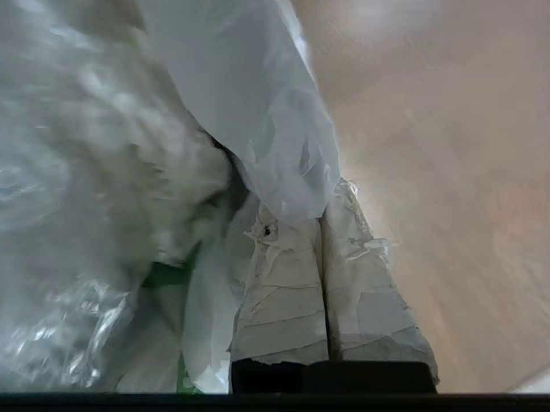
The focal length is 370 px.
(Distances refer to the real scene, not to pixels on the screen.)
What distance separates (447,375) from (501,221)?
14.08 inches

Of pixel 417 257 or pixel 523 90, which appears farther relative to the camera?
pixel 417 257

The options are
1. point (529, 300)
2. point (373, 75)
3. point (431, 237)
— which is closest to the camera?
point (373, 75)

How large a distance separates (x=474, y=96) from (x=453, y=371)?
1.816ft

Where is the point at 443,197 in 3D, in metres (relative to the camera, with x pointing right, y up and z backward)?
(0.243, 0.012, -0.529)

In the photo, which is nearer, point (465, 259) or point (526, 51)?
point (526, 51)

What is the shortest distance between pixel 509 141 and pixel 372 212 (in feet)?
0.707

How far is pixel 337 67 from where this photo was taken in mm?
422

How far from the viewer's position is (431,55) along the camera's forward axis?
0.433m

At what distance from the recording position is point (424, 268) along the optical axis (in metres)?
0.585

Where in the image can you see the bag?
[255,114]

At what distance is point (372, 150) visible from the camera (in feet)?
1.547

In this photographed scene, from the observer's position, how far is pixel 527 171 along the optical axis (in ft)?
1.773

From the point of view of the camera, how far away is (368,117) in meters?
0.451

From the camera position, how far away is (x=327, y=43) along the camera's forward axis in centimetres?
40.8

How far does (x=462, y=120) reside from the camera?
0.478 metres

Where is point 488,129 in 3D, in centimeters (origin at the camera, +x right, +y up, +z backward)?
(28.8, 10.3, -49.2)
